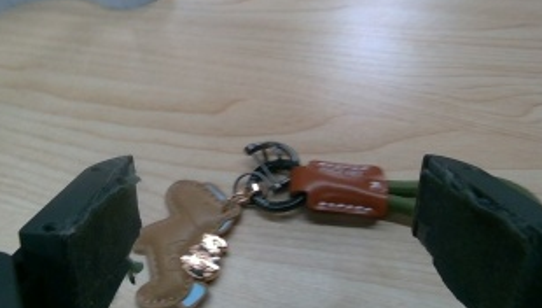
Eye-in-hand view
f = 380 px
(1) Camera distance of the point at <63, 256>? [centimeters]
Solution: Roughly 6.1 cm from the viewpoint.
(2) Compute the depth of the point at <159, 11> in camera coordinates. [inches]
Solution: 10.0 in or so.
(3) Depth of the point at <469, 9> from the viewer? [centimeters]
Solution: It's roughly 25.3 cm from the lens.
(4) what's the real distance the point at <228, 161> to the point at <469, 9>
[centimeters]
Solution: Somewhere around 19.1 cm.
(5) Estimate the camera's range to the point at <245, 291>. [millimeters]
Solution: 145 mm from the camera.
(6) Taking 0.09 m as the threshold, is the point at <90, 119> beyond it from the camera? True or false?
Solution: true
